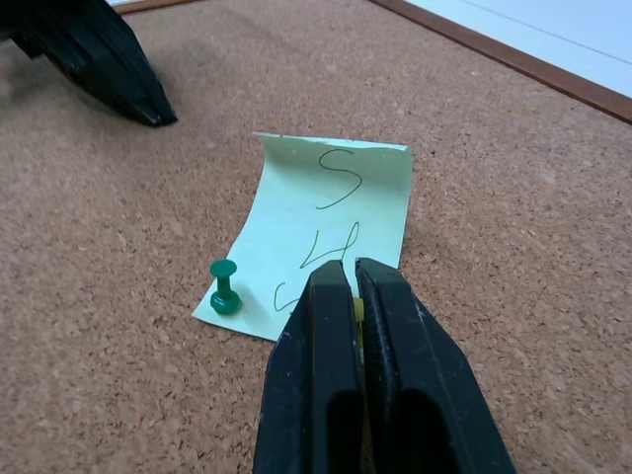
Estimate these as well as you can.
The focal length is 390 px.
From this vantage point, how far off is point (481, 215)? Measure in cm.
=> 13.1 cm from the camera.
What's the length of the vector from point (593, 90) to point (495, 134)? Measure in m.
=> It comes to 0.066 m.
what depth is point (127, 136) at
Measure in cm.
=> About 16.4 cm from the camera.
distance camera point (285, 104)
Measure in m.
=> Roughly 0.180 m.
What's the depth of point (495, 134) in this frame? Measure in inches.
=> It's roughly 6.4 in from the lens.
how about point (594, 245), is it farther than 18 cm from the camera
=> no
